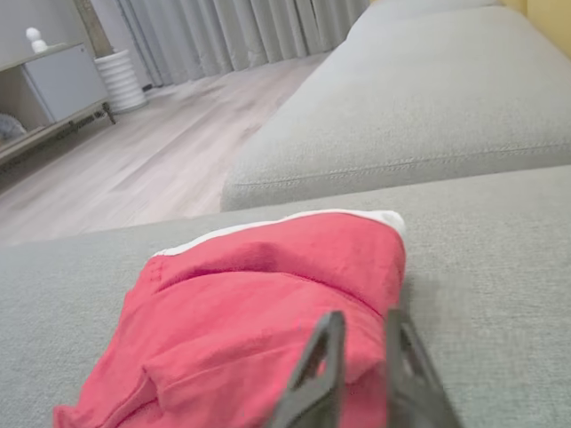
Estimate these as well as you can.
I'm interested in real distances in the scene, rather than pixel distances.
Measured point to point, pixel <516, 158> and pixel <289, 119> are 367 mm apart.
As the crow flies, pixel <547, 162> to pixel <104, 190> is 1818 mm.
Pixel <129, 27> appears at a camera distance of 4009 mm.
